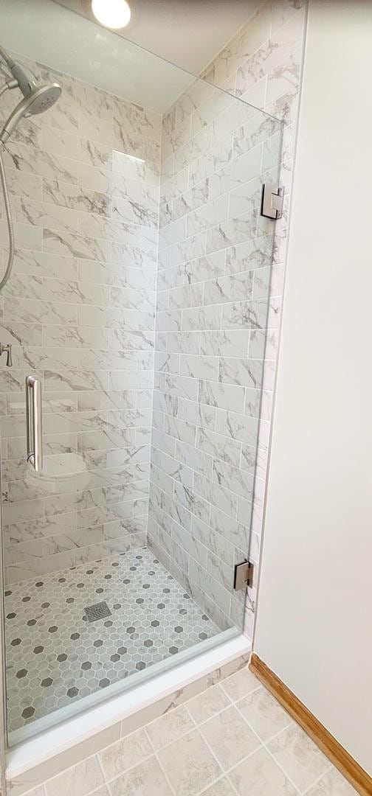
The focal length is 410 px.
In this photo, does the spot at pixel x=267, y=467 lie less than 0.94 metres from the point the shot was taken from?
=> No.
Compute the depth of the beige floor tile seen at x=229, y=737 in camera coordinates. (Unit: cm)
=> 128.4 centimetres.
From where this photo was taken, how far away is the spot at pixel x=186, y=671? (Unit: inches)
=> 55.6 inches.
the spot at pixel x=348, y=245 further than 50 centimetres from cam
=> Yes.
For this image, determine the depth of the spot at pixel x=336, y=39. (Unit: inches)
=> 45.7 inches.
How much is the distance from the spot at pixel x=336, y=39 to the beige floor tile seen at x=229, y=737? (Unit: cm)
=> 212.4 centimetres.
